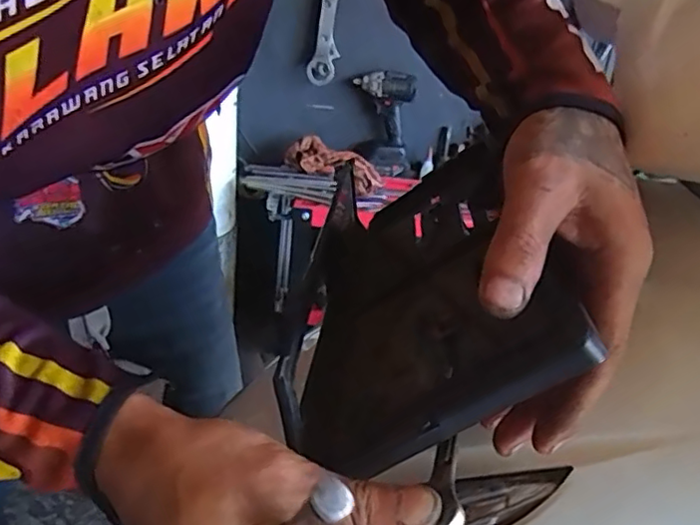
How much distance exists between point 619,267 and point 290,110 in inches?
49.67

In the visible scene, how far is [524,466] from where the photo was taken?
269 millimetres

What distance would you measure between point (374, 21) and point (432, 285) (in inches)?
44.69

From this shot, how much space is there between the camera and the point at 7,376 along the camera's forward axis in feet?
0.803

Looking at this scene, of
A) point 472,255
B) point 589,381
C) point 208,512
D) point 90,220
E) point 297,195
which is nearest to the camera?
point 208,512

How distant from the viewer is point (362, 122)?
1402mm

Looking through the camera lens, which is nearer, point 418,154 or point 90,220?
point 90,220

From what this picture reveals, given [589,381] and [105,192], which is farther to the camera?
[105,192]

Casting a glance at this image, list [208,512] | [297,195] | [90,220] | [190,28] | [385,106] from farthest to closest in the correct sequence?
1. [385,106]
2. [297,195]
3. [90,220]
4. [190,28]
5. [208,512]

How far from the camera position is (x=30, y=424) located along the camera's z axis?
9.31 inches

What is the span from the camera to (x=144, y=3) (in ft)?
0.854

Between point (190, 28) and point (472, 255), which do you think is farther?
point (472, 255)

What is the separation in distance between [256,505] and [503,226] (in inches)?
5.41

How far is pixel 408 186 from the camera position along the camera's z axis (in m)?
1.400

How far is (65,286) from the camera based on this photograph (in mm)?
431

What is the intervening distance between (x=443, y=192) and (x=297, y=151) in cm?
92.1

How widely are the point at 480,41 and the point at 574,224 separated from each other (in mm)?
130

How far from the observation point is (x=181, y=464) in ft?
0.699

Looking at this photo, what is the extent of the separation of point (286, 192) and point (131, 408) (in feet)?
3.309

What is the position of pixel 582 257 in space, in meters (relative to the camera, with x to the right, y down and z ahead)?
(0.094, -0.002, 0.239)

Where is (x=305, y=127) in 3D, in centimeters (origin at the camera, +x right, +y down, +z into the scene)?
(-10.7, -32.5, 142.1)

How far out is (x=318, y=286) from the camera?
45.59 inches

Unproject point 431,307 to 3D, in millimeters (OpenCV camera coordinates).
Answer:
(44, 25, 320)
